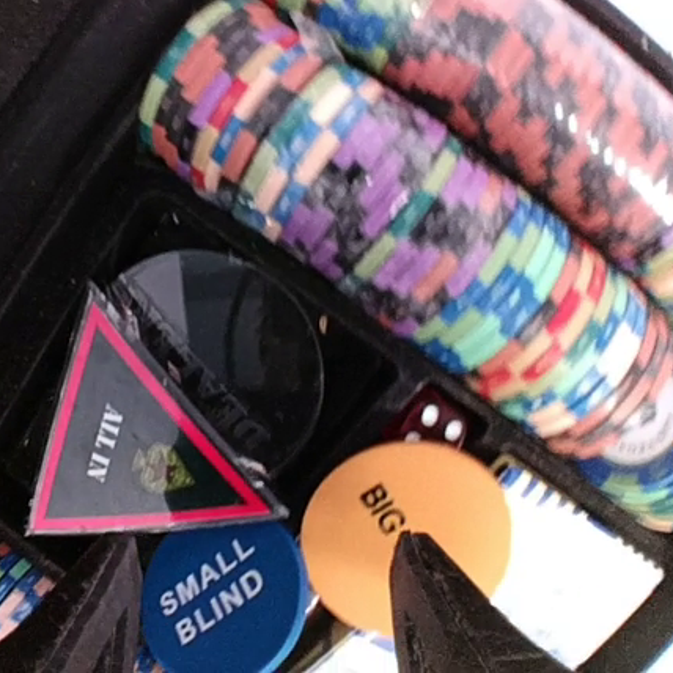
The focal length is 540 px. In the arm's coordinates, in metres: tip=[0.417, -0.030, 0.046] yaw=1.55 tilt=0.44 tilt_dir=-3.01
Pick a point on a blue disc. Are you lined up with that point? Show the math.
Blue disc: pixel (225, 590)
Spot straight below the gripper: (272, 519)
Offset right in the image: about -0.011 m
Offset up in the image: about -0.018 m
Image right, in the arm's axes = (cos(yaw), sin(yaw)) = (cos(1.55), sin(1.55)) = (0.021, 1.000)
Image up, in the arm's axes = (-sin(yaw), cos(yaw)) = (-1.000, 0.021)
Move = offset right * image right + offset up * image up = -0.011 * (0.021, 1.000) + (-0.018) * (-1.000, 0.021) = (0.018, -0.011) m
New position = tip + move = (0.417, -0.030) + (0.018, -0.011) = (0.435, -0.041) m
Distance to move = sqrt(0.018^2 + (-0.011)^2) = 0.021 m
Lined up (within 0.02 m)? 0.021 >= 0.02, so no
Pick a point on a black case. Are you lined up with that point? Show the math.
Black case: pixel (54, 205)
Spot straight below the gripper: (272, 519)
Offset right in the image: about -0.041 m
Offset up in the image: about 0.068 m
Image right, in the arm's axes = (cos(yaw), sin(yaw)) = (cos(1.55), sin(1.55)) = (0.021, 1.000)
Image up, in the arm's axes = (-sin(yaw), cos(yaw)) = (-1.000, 0.021)
Move = offset right * image right + offset up * image up = -0.041 * (0.021, 1.000) + 0.068 * (-1.000, 0.021) = (-0.069, -0.040) m
New position = tip + move = (0.417, -0.030) + (-0.069, -0.040) = (0.348, -0.070) m
Distance to move = sqrt((-0.069)^2 + (-0.040)^2) = 0.080 m
Lined up (within 0.02 m)? 0.080 >= 0.02, so no
